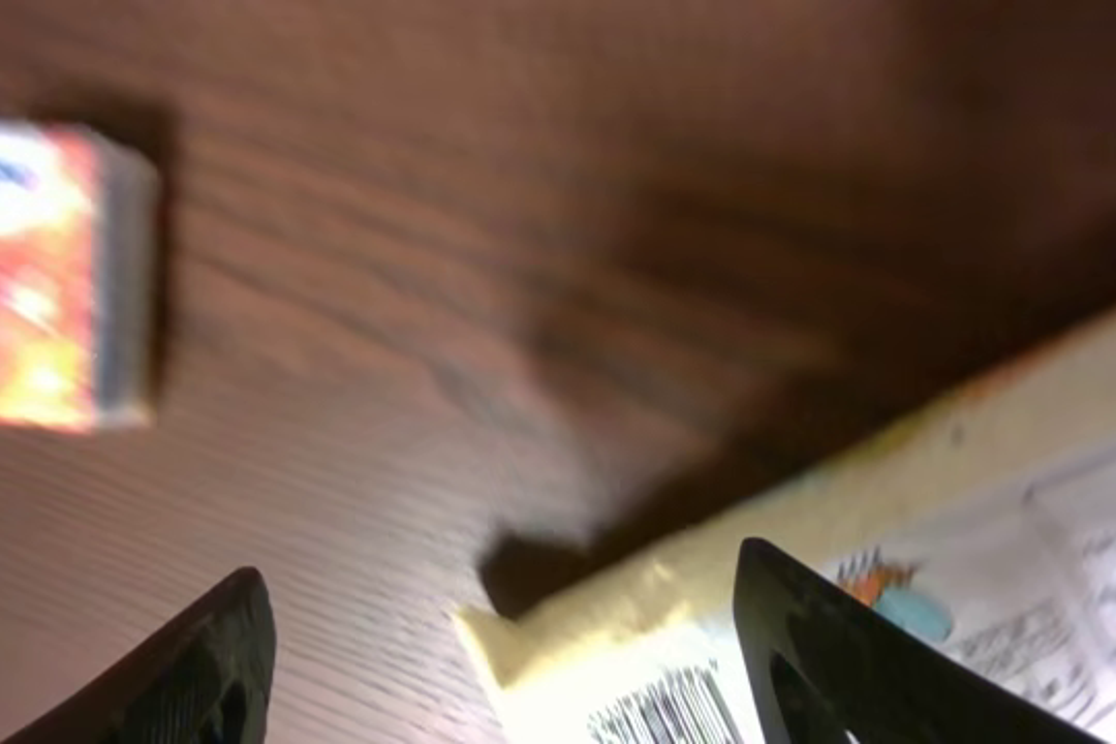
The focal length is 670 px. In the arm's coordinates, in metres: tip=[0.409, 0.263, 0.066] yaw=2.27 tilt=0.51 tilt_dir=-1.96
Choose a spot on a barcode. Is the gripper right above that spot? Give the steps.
Barcode: at (668, 714)
Spot straight below the gripper: (555, 519)
Gap right in the image ~ 0.026 m
Gap up in the image ~ -0.026 m
Image right, in the arm's axes = (cos(yaw), sin(yaw)) = (cos(2.27), sin(2.27)) = (-0.644, 0.765)
Image up, in the arm's axes = (-sin(yaw), cos(yaw)) = (-0.765, -0.644)
Move = gap right * image right + gap up * image up = 0.026 * (-0.644, 0.765) + (-0.026) * (-0.765, -0.644) = (0.003, 0.037) m
Goal = tip + move = (0.409, 0.263) + (0.003, 0.037) = (0.412, 0.300) m
Distance to move = sqrt(0.003**2 + 0.037**2) = 0.037 m
Lined up (within 0.02 m)? 0.037 >= 0.02, so no
